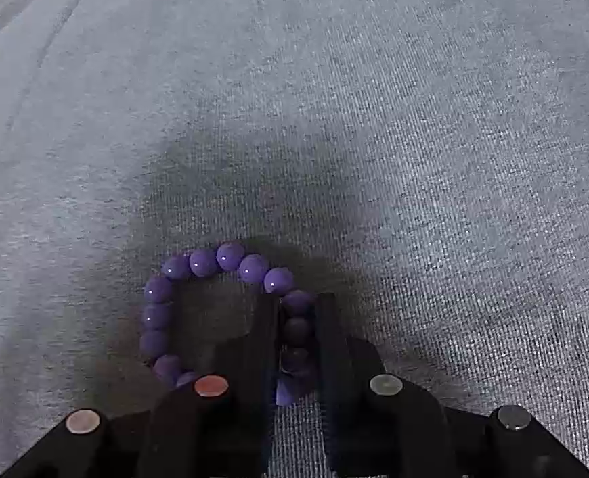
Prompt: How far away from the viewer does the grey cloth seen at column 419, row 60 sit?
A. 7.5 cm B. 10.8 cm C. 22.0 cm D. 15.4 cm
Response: D

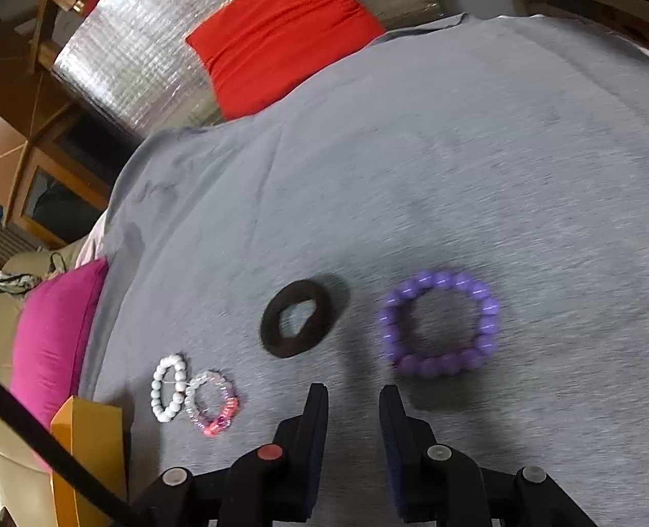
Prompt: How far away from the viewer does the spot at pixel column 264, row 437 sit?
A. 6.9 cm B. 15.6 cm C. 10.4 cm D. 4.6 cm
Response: B

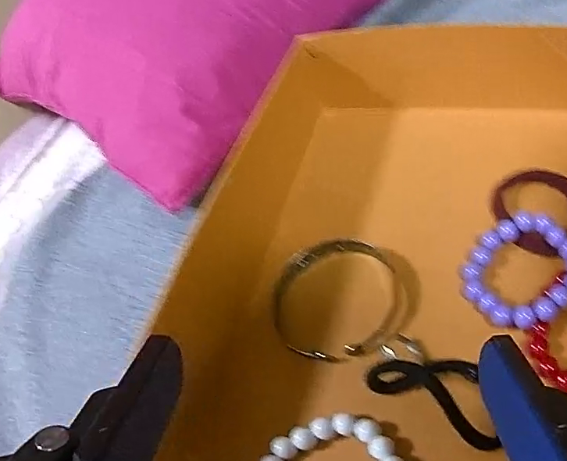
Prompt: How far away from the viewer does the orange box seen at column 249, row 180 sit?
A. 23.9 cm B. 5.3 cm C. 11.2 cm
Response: A

